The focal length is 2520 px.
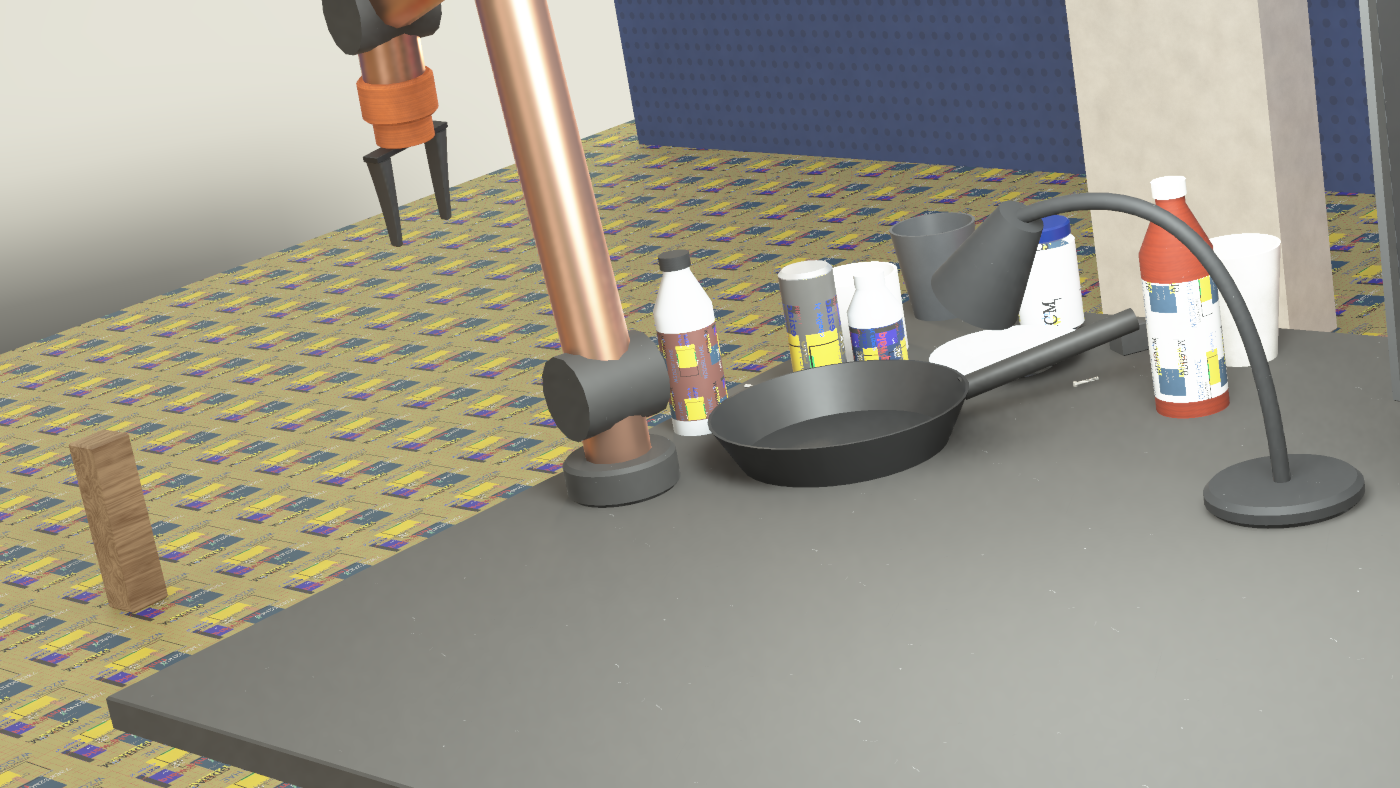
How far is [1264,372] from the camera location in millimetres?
1975

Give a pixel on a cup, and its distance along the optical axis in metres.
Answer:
(927, 254), 2.606 metres

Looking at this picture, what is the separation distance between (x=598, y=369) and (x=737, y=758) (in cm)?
58.0

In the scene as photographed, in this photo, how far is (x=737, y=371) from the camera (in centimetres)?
551.4

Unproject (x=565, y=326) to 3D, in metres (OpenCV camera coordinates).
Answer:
(-0.119, -0.060, 2.236)

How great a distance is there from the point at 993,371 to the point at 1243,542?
1.341 ft

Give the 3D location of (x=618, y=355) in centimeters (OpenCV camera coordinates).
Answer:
(-7.2, -3.4, 223.9)

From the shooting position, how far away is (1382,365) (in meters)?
2.28

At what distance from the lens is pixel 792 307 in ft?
7.88

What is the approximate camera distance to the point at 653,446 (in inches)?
90.04

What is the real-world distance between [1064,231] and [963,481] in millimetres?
422

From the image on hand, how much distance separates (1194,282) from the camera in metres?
2.19

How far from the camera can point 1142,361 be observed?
7.876 feet

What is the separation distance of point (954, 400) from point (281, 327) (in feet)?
14.59

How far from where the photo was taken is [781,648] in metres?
1.89

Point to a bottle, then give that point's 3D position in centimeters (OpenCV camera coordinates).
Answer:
[1181,315], at (42.0, -6.8, 220.0)

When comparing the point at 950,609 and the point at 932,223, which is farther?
the point at 932,223

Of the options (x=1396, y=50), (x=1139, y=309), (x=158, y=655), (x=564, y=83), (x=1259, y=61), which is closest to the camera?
(x=1396, y=50)

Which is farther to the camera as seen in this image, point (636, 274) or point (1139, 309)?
point (636, 274)
